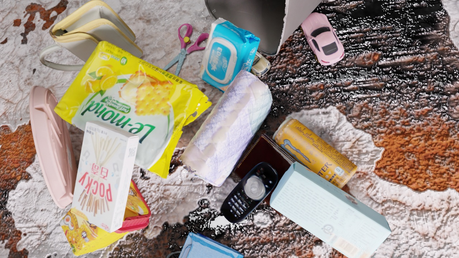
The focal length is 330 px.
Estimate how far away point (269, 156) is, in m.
0.580
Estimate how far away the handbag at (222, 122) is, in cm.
58.4
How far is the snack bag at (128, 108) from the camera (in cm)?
56.6
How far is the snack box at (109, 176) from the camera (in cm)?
51.0
